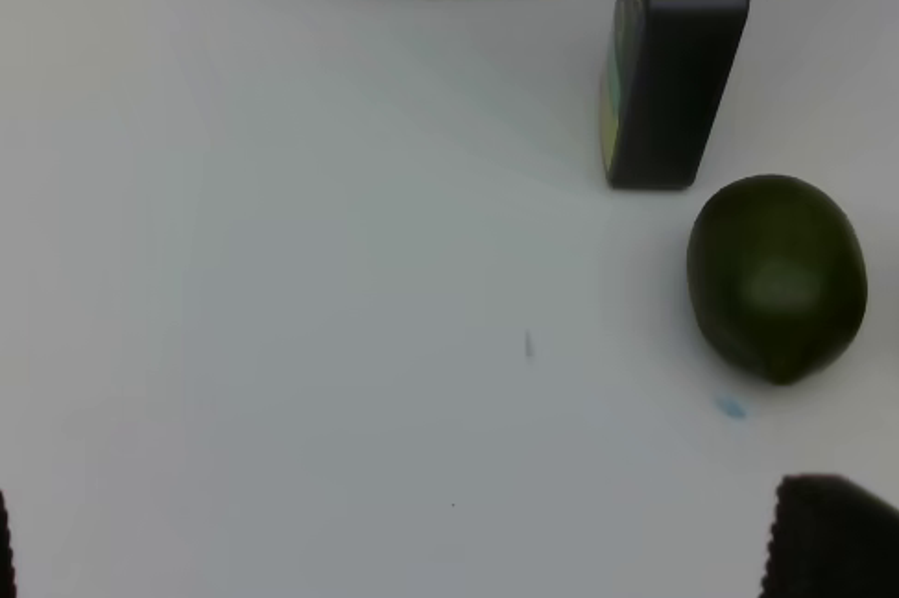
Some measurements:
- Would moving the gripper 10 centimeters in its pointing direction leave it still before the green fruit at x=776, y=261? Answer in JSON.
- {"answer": true}
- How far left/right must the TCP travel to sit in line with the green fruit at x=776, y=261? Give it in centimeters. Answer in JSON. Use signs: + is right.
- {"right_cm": 13.6}
